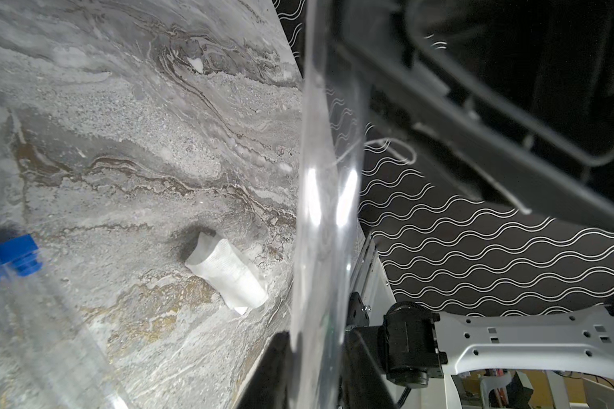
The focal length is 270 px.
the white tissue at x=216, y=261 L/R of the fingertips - left
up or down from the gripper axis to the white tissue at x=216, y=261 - down
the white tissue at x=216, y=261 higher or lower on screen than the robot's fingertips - higher
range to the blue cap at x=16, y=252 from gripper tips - 17.4 cm
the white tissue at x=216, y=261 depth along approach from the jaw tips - 13.9 cm
